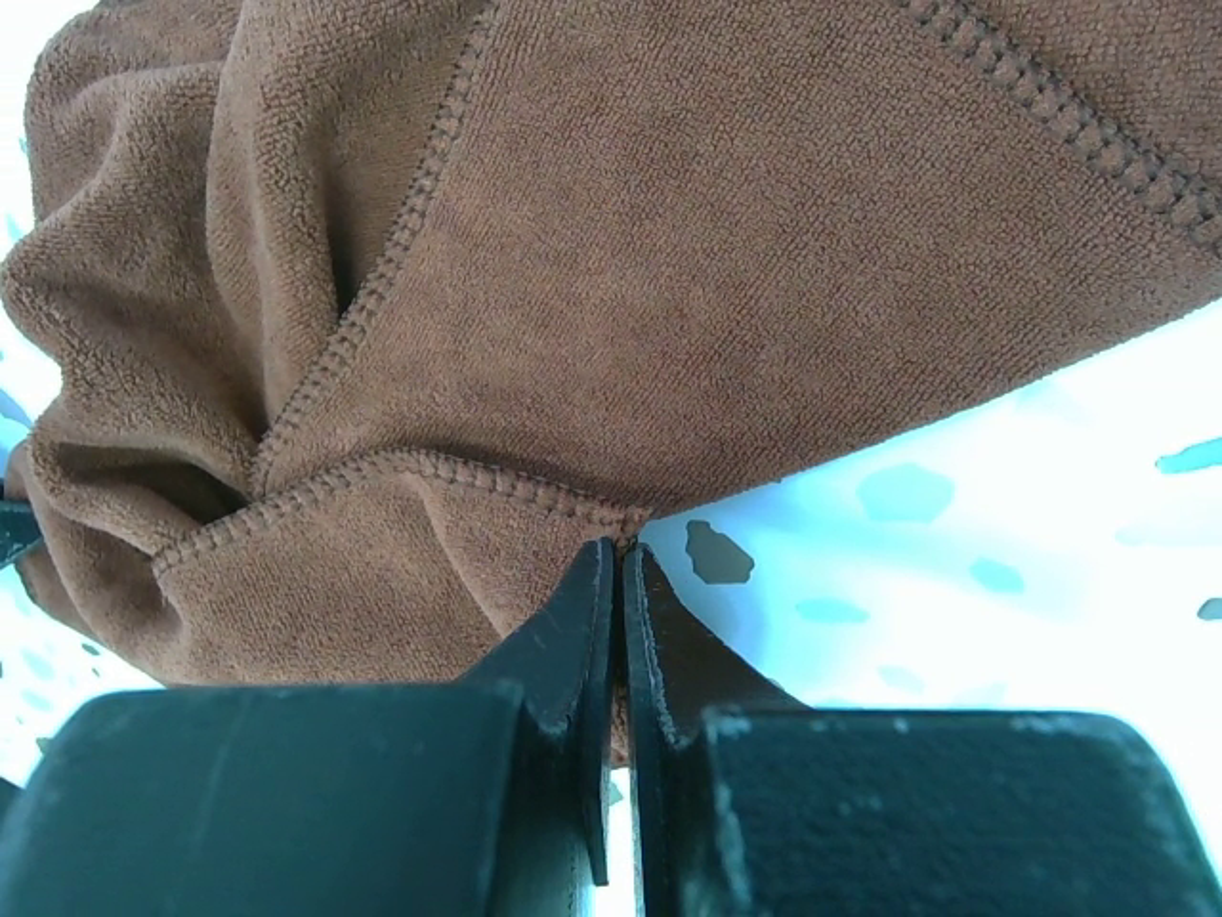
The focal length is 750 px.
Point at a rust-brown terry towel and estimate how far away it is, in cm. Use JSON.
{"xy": [417, 295], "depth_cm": 17.1}
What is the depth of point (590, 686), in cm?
8.1
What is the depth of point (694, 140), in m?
0.146
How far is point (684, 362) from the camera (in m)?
0.160
